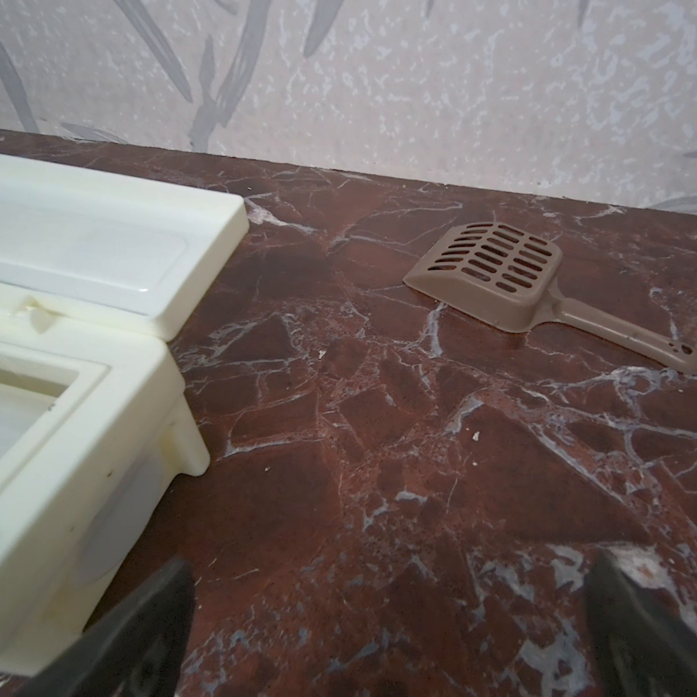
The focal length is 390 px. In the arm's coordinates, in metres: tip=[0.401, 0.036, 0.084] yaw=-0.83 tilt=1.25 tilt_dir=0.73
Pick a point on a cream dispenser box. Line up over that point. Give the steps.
Cream dispenser box: at (22, 421)
Where the gripper would land: (379, 646)
Gap right in the image ≈ -0.117 m
Gap up in the image ≈ 0.041 m
Image right, in the arm's axes = (cos(yaw), sin(yaw)) = (cos(-0.83), sin(-0.83)) = (0.675, -0.738)
Image up, in the arm's axes = (-sin(yaw), cos(yaw)) = (0.738, 0.675)
Move = gap right × image right + gap up × image up = -0.117 × (0.675, -0.738) + 0.041 × (0.738, 0.675) = (-0.049, 0.114) m
Target = tip + move = (0.401, 0.036) + (-0.049, 0.114) = (0.352, 0.150) m
Distance to move = √((-0.049)² + 0.114²) = 0.124 m
Already lined up (within 0.02 m)? 0.124 ≥ 0.02, so no
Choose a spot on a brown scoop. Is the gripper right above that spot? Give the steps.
Brown scoop: at (499, 277)
Where the gripper would land: (379, 646)
Gap right in the image ≈ 0.077 m
Gap up in the image ≈ 0.189 m
Image right, in the arm's axes = (cos(yaw), sin(yaw)) = (cos(-0.83), sin(-0.83)) = (0.675, -0.738)
Image up, in the arm's axes = (-sin(yaw), cos(yaw)) = (0.738, 0.675)
Move = gap right × image right + gap up × image up = 0.077 × (0.675, -0.738) + 0.189 × (0.738, 0.675) = (0.191, 0.071) m
Target = tip + move = (0.401, 0.036) + (0.191, 0.071) = (0.592, 0.107) m
Distance to move = √(0.191² + 0.071²) = 0.204 m
Lined up (within 0.02 m)? 0.204 ≥ 0.02, so no
